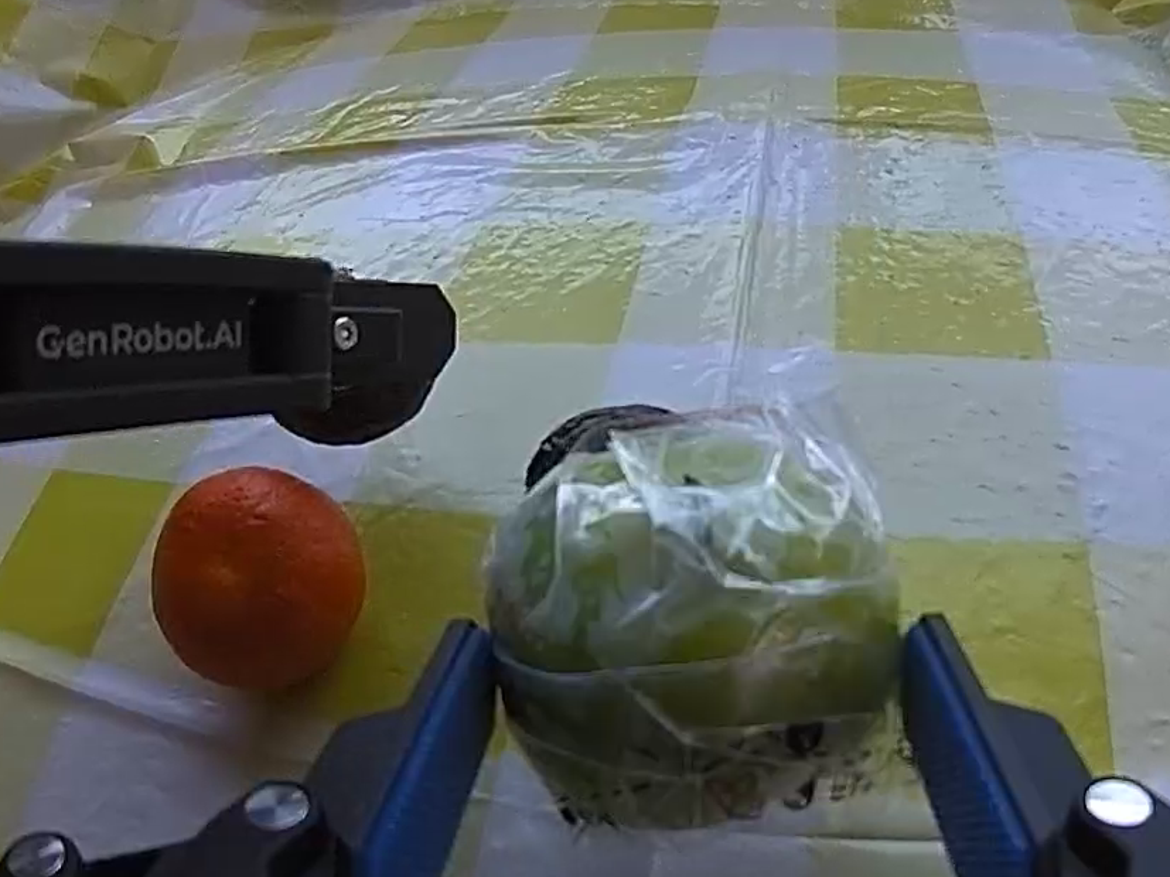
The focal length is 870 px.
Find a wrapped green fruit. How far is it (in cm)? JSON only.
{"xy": [692, 623], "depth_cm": 9.9}
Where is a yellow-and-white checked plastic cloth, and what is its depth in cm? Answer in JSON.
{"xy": [989, 198], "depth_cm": 26.2}
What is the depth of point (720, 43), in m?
0.360
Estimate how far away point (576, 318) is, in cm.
23.5
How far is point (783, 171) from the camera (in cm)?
27.8
